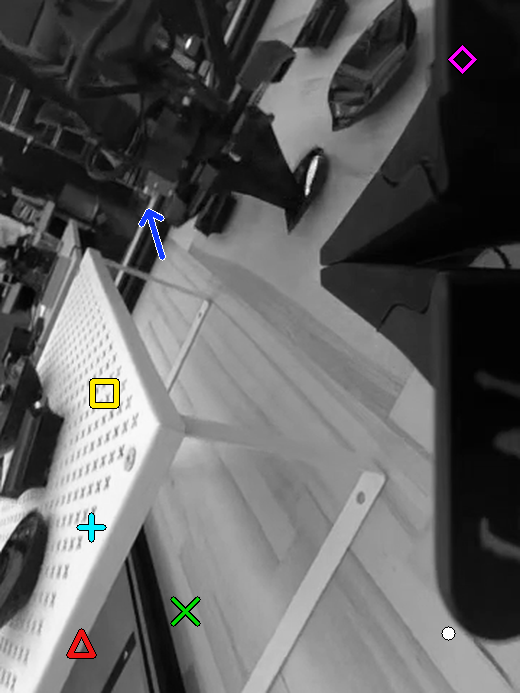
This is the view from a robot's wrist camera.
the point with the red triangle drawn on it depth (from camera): 0.216 meters.
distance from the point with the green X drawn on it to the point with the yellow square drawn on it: 0.230 meters.
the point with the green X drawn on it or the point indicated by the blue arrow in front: The point with the green X drawn on it.
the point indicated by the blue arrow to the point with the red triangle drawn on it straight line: 0.691 meters.
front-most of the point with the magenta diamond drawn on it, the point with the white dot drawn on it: The point with the magenta diamond drawn on it.
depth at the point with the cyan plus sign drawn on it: 0.217 meters.
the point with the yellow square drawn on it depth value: 0.260 meters.
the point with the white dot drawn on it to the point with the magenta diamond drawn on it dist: 0.245 meters.
